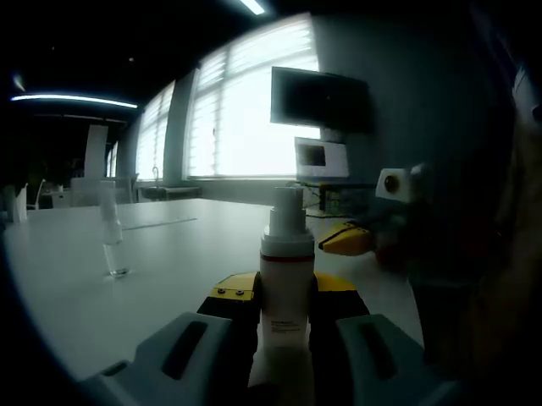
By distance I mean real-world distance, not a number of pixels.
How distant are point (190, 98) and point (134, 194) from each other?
1.60 m

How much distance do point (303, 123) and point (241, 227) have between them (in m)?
0.67

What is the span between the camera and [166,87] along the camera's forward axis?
2631 millimetres

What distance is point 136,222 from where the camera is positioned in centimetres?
43.2

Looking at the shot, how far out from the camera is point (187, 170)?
2.10m

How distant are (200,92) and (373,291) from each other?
2.68 meters

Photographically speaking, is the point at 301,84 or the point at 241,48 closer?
the point at 301,84

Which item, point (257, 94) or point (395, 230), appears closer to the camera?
point (395, 230)

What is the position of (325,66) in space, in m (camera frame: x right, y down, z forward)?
(0.390, -1.023, 1.089)

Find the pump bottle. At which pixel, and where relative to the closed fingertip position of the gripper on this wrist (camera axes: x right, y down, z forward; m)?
(286,288), offset (0.008, -0.003, -0.038)

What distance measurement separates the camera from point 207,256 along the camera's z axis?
10.51 inches

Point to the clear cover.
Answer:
(109, 238)

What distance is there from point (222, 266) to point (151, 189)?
2.16m

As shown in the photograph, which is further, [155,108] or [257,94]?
[155,108]

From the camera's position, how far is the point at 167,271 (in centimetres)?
19.9

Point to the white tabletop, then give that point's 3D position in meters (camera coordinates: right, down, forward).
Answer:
[169, 262], at (-0.159, 0.098, 0.225)

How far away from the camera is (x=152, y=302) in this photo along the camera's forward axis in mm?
127

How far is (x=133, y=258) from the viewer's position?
0.21 m

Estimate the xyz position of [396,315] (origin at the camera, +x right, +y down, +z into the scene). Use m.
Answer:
(0.113, 0.109, 0.112)

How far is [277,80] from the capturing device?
0.85 meters
